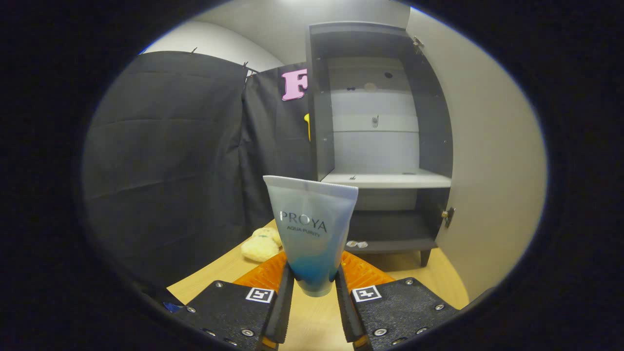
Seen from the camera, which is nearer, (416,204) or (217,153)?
(416,204)

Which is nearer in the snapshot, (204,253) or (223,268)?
(223,268)

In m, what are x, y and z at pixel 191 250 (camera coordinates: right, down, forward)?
(-0.675, 0.425, 0.587)

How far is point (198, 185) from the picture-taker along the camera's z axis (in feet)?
2.271

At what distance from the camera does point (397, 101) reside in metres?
0.507

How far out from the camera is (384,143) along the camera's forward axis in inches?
22.10

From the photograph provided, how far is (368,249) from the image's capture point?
34.7cm

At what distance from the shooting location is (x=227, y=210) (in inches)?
33.23

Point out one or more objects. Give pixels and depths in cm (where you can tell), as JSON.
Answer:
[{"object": "black cloth wall", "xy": [165, 161]}, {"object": "tall dark grey cabinet", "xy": [380, 141], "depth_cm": 56.4}, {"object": "light wooden table", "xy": [312, 322]}]

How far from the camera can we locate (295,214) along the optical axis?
0.265 feet

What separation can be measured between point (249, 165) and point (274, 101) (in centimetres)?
48.8

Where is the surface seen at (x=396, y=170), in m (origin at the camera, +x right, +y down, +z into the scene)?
(0.314, -0.052, 0.572)

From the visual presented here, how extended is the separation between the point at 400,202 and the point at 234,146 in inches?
38.52

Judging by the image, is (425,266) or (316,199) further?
(425,266)

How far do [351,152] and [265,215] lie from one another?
67.3 cm

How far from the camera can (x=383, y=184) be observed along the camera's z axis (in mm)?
343

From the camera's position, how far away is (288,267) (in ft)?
0.352

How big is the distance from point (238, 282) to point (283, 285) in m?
0.032
